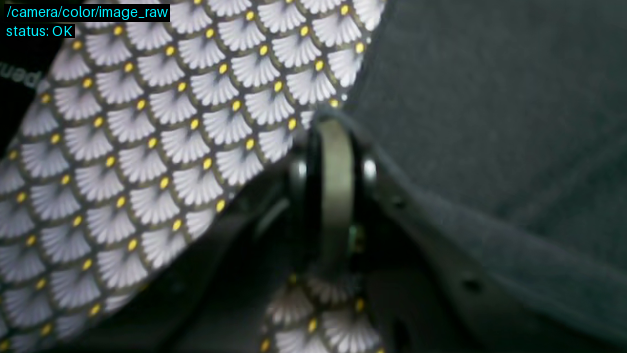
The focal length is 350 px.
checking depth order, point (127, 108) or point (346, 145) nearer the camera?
Point (346, 145).
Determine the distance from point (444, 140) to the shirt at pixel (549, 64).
About 0.079 metres.
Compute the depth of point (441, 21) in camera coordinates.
About 0.217 metres.
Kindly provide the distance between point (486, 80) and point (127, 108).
About 0.227 metres.
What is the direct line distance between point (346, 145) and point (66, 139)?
About 0.214 metres.
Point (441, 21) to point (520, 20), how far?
About 0.048 metres.
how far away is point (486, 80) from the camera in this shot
About 0.208 metres.
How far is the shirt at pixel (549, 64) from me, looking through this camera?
About 0.205 metres.
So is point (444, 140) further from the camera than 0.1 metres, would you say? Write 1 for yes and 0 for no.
1
